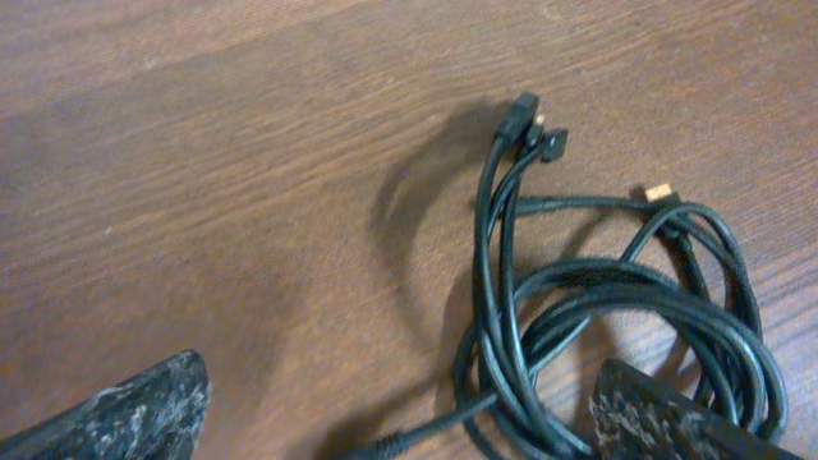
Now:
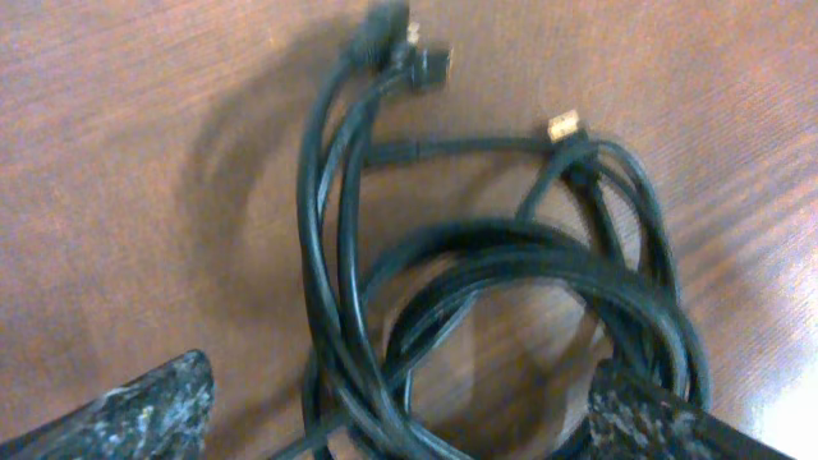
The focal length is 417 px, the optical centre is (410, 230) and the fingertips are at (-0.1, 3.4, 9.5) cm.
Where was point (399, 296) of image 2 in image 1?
[524, 316]
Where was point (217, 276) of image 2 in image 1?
[393, 287]
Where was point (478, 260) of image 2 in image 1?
[590, 291]
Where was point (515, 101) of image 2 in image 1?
[618, 167]
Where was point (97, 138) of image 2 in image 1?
[315, 185]
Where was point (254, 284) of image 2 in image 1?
[419, 295]
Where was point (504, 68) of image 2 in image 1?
[609, 141]
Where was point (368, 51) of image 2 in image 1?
[514, 132]
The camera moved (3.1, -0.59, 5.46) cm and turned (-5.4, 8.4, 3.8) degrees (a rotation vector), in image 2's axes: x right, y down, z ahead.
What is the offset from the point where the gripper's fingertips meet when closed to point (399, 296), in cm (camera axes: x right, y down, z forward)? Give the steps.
In image 1: (524, 316)
Lens distortion: small
Corrected for the turn = (524, 316) rotated by (5.4, -8.4, -3.8) degrees = (463, 268)
Shift in x = 463 - 399 = 64 px
Pixels from centre = 463 - 410 = 53 px
Depth = (focal length * move right - pixels from centre * move ahead) / shift = (417 * 3.1 - 53 * 5.46) / 64 = (1292.7 - 289.38) / 64 = 1003.32 / 64 = 15.7 cm
Right of the camera = (x - centre x) * depth / focal length = (399 - 410) * 15.7 / 417 = -0.4 cm
Down from the camera = (y - centre y) * depth / focal length = (296 - 230) * 15.7 / 417 = 2.5 cm
Offset = (right, down, depth) - fingertips = (-0.4, 2.5, 15.7) - (-0.1, 3.4, 9.5) = (-0.3, -0.9, 6.2) cm
Between the fingers? no
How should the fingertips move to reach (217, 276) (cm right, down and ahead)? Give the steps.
In image 1: (393, 287)
Lens distortion: small
Corrected for the turn = (393, 287) rotated by (5.4, -8.4, -3.8) degrees = (334, 251)
Shift in x = 334 - 217 = 117 px
Pixels from centre = 334 - 410 = -76 px
Depth = (focal length * move right - pixels from centre * move ahead) / shift = (417 * 3.1 - (-76) * 5.46) / 117 = (1292.7 - (-414.96)) / 117 = 1707.66 / 117 = 14.6 cm
Right of the camera = (x - centre x) * depth / focal length = (217 - 410) * 14.6 / 417 = -6.8 cm
Down from the camera = (y - centre y) * depth / focal length = (276 - 230) * 14.6 / 417 = 1.6 cm
Offset = (right, down, depth) - fingertips = (-6.8, 1.6, 14.6) - (-0.1, 3.4, 9.5) = (-6.7, -1.8, 5.1) cm
Between the fingers? no
